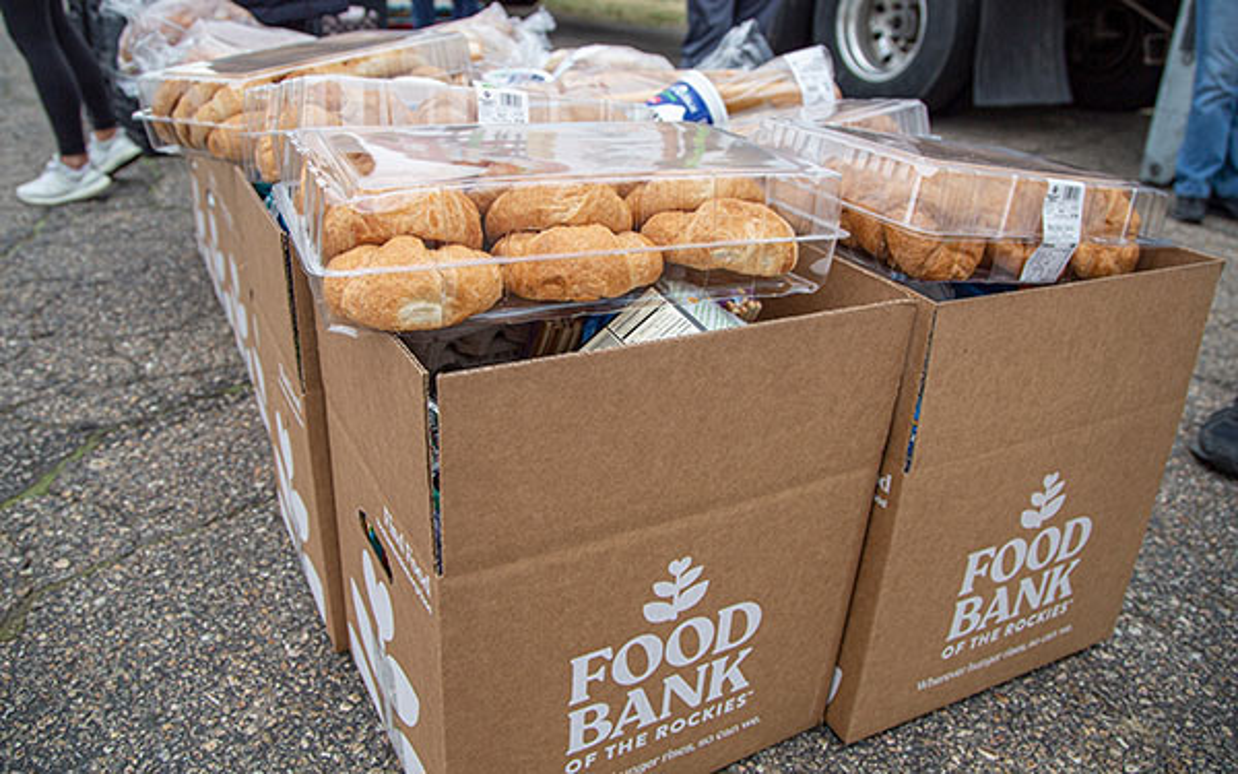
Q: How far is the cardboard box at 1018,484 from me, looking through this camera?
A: 87.4 cm.
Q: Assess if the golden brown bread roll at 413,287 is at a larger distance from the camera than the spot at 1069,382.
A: no
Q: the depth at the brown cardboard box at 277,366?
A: Somewhere near 97.3 cm.
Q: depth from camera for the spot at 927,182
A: Around 83.8 cm.
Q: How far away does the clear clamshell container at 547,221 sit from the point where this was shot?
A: Around 74.6 cm.
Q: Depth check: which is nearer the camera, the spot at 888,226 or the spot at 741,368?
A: That's the spot at 741,368.
